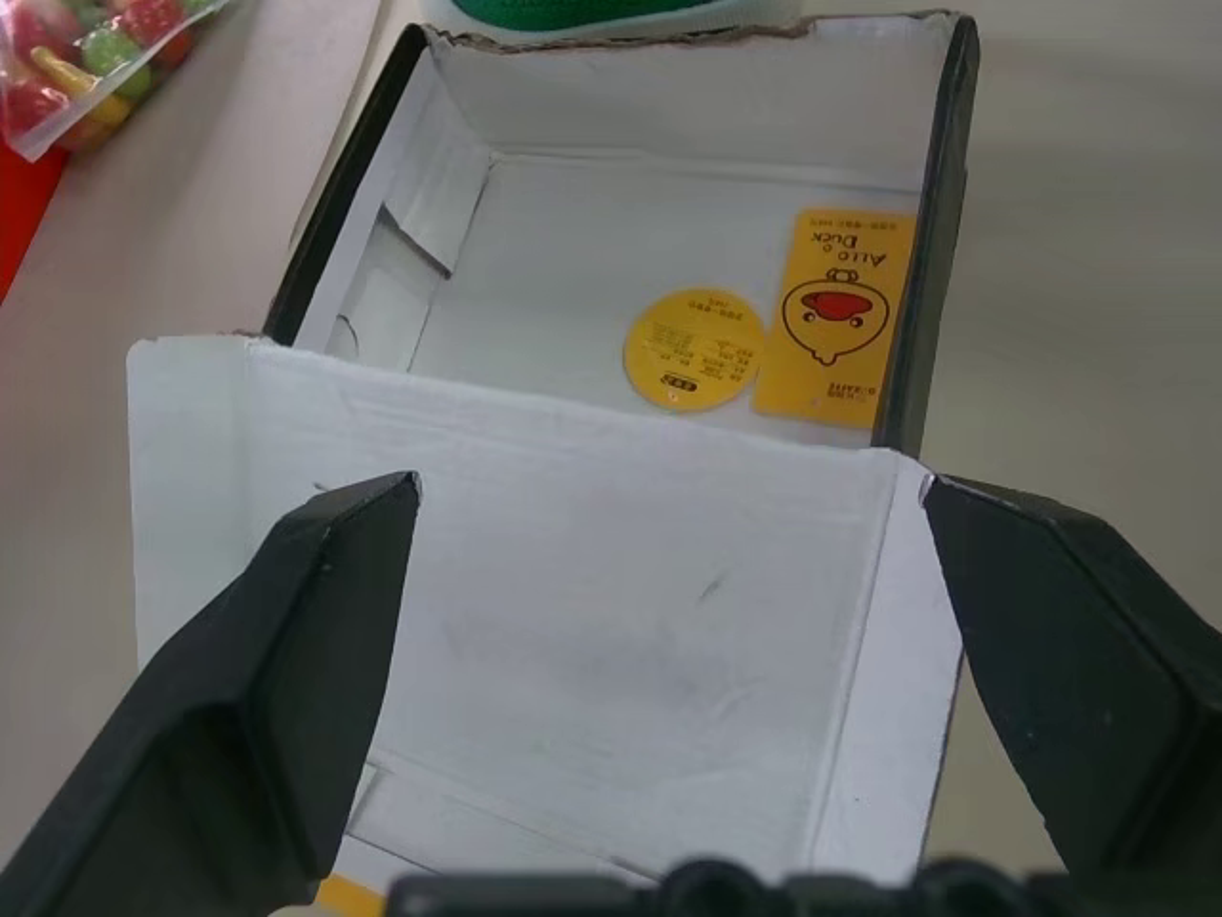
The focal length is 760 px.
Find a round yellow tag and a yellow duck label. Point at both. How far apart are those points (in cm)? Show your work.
Round yellow tag: pixel (697, 348), depth ≈ 24.2 cm
Yellow duck label: pixel (835, 316), depth ≈ 23.4 cm
Difference in the image plane ≈ 4.3 cm
Depth difference = 24.2 - 23.4 = 0.8 cm
Straight-line distance = √(difference in the image plane² + depth difference²) = √(4.3² + 0.8²) = 4.4 cm
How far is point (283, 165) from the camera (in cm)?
31.6
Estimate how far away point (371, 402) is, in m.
0.193
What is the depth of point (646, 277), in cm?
25.6
